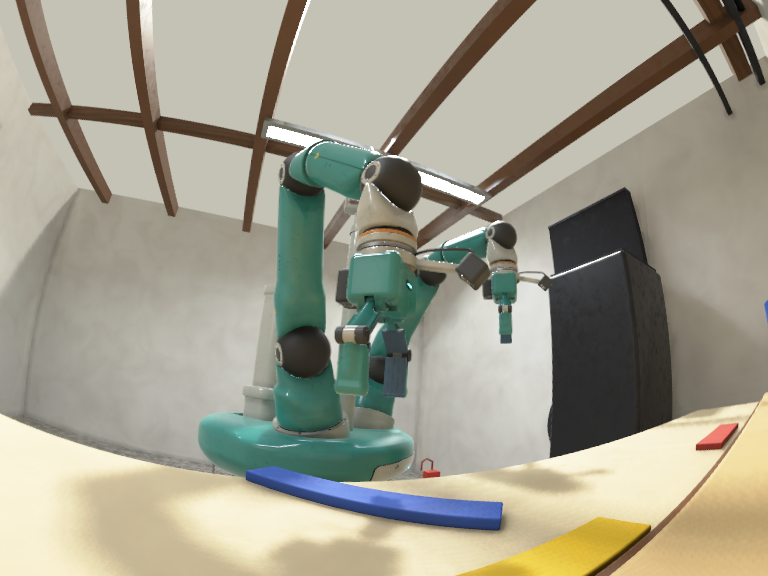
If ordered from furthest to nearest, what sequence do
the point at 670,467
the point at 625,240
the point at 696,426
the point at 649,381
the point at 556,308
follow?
the point at 625,240 → the point at 556,308 → the point at 649,381 → the point at 696,426 → the point at 670,467

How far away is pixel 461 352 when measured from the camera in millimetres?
3459

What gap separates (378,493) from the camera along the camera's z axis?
0.29 metres

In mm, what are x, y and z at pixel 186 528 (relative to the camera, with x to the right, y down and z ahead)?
(-133, 162, 160)

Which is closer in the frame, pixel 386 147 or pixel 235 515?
pixel 235 515

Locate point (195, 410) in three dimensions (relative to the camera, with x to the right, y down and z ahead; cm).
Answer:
(-191.6, 124.5, 292.7)

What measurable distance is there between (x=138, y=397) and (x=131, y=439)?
0.46 metres

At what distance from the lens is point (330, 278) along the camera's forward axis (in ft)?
12.91

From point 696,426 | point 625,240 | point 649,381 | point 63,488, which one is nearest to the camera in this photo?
point 63,488

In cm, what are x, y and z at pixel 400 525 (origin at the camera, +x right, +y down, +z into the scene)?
(1.4, 19.5, 23.1)

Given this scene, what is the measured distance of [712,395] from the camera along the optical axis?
45.58 inches

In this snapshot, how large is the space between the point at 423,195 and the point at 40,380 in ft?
14.46

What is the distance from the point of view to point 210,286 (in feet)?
10.89

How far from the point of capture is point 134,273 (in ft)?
9.74

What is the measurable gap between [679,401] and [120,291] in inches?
188.62

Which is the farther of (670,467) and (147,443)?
(147,443)

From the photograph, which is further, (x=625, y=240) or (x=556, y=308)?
(x=625, y=240)

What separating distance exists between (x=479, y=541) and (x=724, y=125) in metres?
2.56

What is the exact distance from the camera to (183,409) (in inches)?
113.16

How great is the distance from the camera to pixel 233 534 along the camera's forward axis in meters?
0.17

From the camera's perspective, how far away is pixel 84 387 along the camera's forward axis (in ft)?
7.97

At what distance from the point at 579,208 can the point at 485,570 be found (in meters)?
2.77

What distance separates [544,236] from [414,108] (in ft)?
5.14
